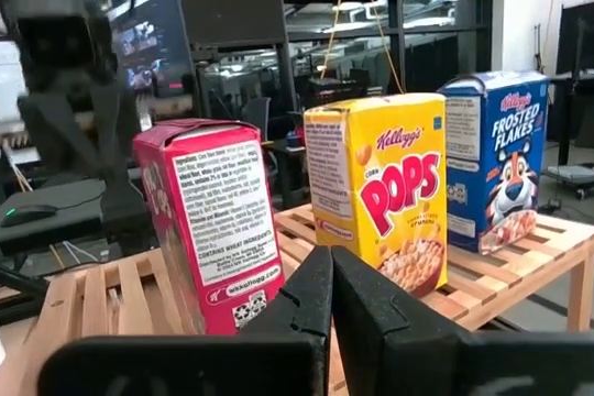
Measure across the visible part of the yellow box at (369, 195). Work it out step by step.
Physical size ≈ 8.1 cm
Opposite edges: (311, 196), (444, 194)
Size in the image = √((444 - 311)² + (196 - 194)²) = 133 px
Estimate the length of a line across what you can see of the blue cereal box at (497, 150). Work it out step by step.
Physical size ≈ 12.6 cm
Opposite edges: (493, 71), (502, 245)
Size in the image = √((502 - 493)² + (245 - 71)²) = 174 px
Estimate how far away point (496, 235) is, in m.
0.262
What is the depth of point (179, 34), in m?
1.070
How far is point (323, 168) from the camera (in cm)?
19.6
